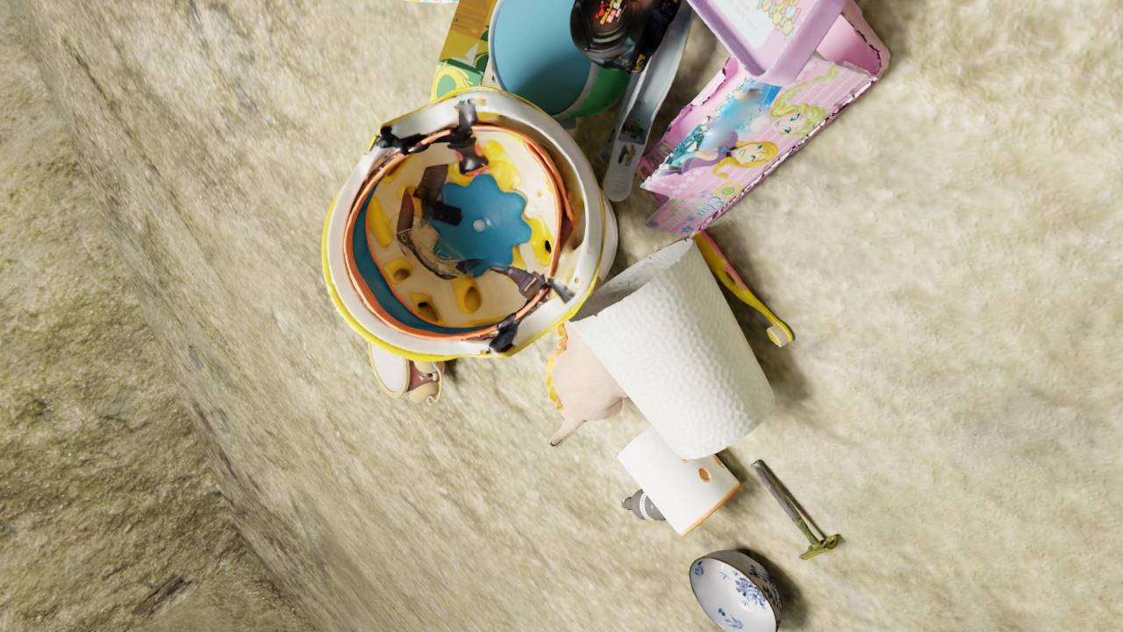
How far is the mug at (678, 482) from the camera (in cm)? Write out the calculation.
Edges: (636, 436), (713, 512)
Actual size ~ 11.3 cm
Size in the image = sqrt((713 - 636)**2 + (512 - 436)**2) = 108 px
Focal length ~ 810 px
Distance from the camera = focal length * actual size / size in the image = 810 * 11.3 / 108 = 84.8 cm
